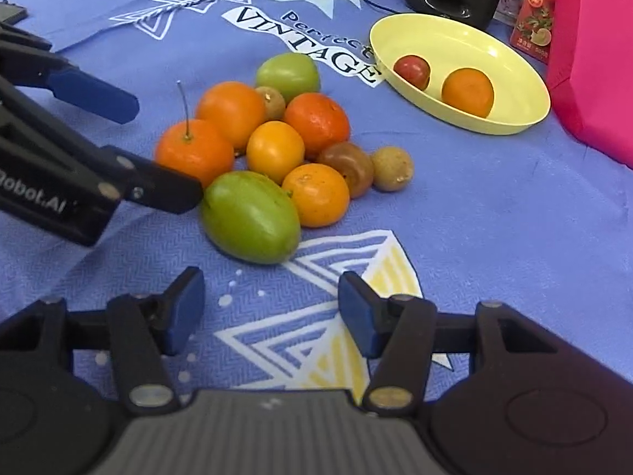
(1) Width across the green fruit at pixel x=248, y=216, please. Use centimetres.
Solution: Roughly 4.6cm.
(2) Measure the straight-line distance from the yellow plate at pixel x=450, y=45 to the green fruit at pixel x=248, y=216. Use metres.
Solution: It's about 0.346m.
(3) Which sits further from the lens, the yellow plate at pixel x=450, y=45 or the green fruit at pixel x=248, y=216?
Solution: The yellow plate is the more distant one.
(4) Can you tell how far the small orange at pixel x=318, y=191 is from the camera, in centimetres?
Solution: About 19.5cm from the camera.
